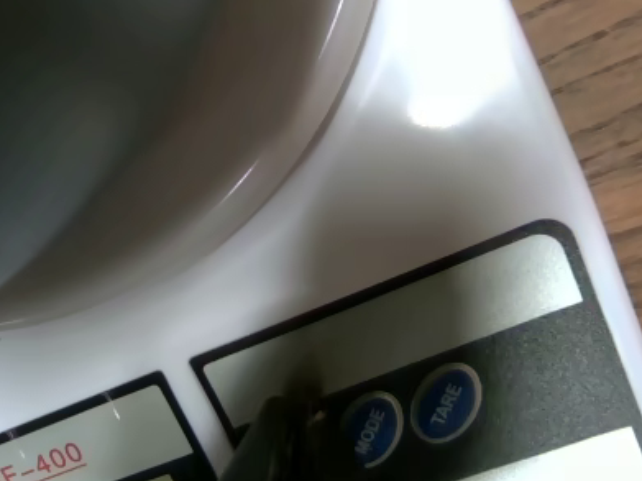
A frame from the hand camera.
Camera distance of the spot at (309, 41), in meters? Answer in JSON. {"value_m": 0.084}
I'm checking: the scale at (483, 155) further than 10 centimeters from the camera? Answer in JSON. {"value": false}
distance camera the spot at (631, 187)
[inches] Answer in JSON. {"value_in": 4.1}
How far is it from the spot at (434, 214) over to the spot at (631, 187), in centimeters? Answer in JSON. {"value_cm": 4.5}
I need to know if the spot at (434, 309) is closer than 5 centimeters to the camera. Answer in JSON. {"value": false}
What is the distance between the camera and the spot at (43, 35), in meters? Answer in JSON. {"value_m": 0.080}
